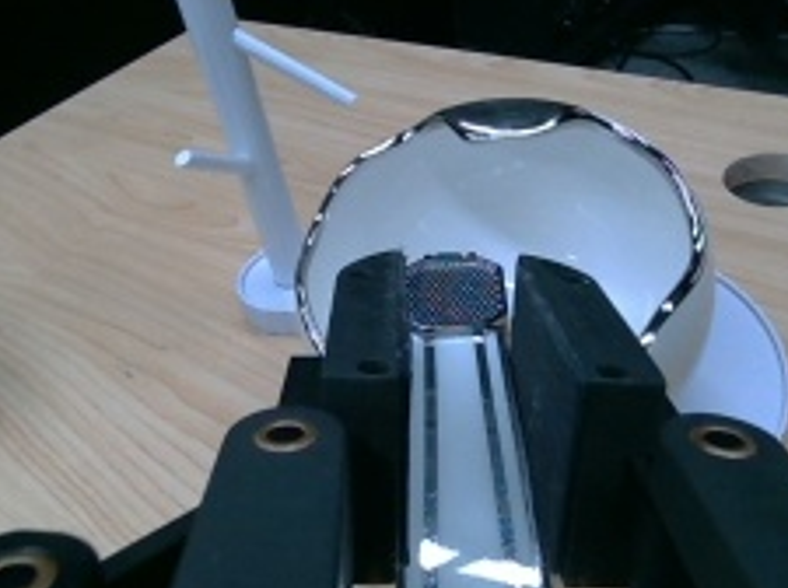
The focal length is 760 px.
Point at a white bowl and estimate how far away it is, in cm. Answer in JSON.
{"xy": [516, 176], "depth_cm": 29.6}
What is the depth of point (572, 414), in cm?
7.7
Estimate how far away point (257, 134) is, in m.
0.325
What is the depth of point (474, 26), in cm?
154.7
